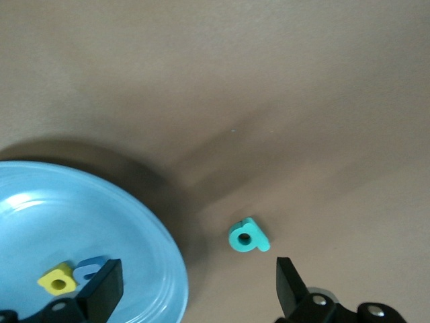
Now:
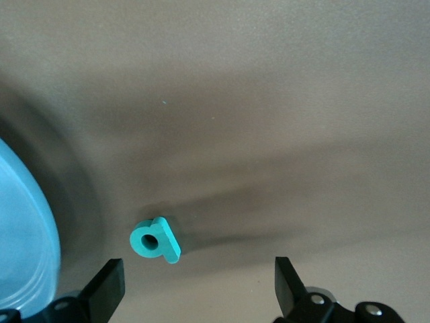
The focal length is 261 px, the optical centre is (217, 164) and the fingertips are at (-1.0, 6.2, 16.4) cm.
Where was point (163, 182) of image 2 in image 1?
[244, 190]
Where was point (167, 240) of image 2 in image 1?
[257, 234]
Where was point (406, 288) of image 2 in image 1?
out of view
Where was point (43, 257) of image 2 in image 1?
[166, 273]
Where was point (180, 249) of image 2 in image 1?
[268, 239]
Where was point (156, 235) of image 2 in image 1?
[248, 232]
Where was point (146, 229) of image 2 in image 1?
[240, 230]
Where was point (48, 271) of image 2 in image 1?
[173, 285]
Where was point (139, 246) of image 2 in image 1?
[237, 244]
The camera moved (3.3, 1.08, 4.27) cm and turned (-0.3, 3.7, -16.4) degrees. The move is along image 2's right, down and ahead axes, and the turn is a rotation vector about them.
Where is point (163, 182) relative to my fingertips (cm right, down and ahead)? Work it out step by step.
Same point in image 1: (244, 190)
Lens distortion: small
Corrected for the turn = (244, 190) rotated by (0.3, -3.7, 16.4) degrees = (219, 193)
Shift in x = 219 - 163 = 56 px
Pixels from centre = 219 - 217 = 2 px
Depth = (focal length * move right - pixels from centre * move ahead) / shift = (261 * 3.3 - 2 * 4.27) / 56 = (861.3 - 8.54) / 56 = 852.76 / 56 = 15.2 cm
Right of the camera = (x - centre x) * depth / focal length = (163 - 217) * 15.2 / 261 = -3.1 cm
Down from the camera = (y - centre y) * depth / focal length = (182 - 164) * 15.2 / 261 = 1.0 cm
Offset = (right, down, depth) - fingertips = (-3.1, 1.0, 15.2) - (-1.0, 6.2, 16.4) = (-2.1, -5.2, -1.2) cm
Is that point where the fingertips would close? no
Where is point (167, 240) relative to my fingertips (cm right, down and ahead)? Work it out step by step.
Same point in image 1: (257, 234)
Lens distortion: small
Corrected for the turn = (257, 234) rotated by (0.3, -3.7, 16.4) degrees = (219, 238)
Shift in x = 219 - 167 = 52 px
Pixels from centre = 219 - 217 = 2 px
Depth = (focal length * move right - pixels from centre * move ahead) / shift = (261 * 3.3 - 2 * 4.27) / 52 = (861.3 - 8.54) / 52 = 852.76 / 52 = 16.4 cm
Right of the camera = (x - centre x) * depth / focal length = (167 - 217) * 16.4 / 261 = -3.1 cm
Down from the camera = (y - centre y) * depth / focal length = (240 - 164) * 16.4 / 261 = 4.8 cm
Offset = (right, down, depth) - fingertips = (-3.1, 4.8, 16.4) - (-1.0, 6.2, 16.4) = (-2.1, -1.4, 0.0) cm
Is that point where the fingertips would close? maybe
